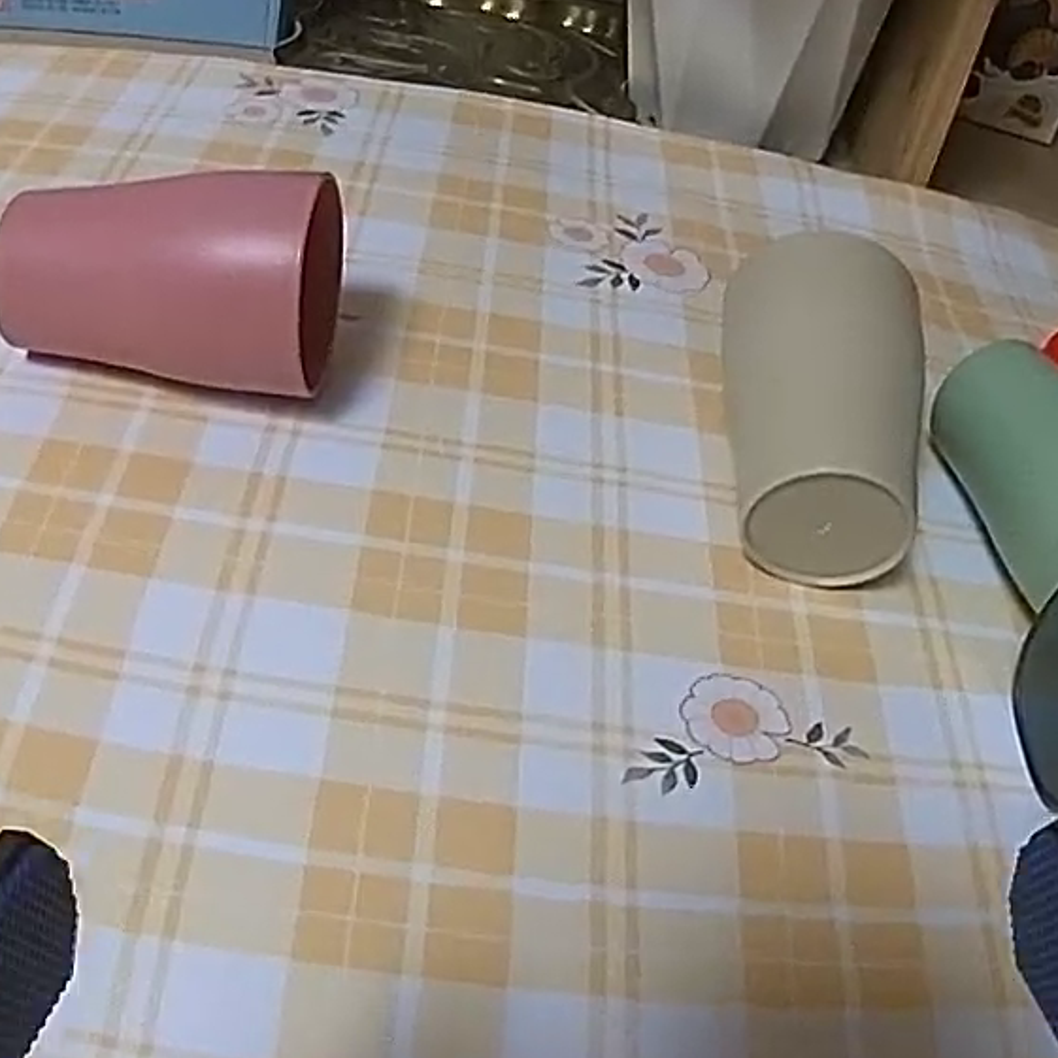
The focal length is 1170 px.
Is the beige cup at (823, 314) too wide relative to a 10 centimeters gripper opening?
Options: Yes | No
No

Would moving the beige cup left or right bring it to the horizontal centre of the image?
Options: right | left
left

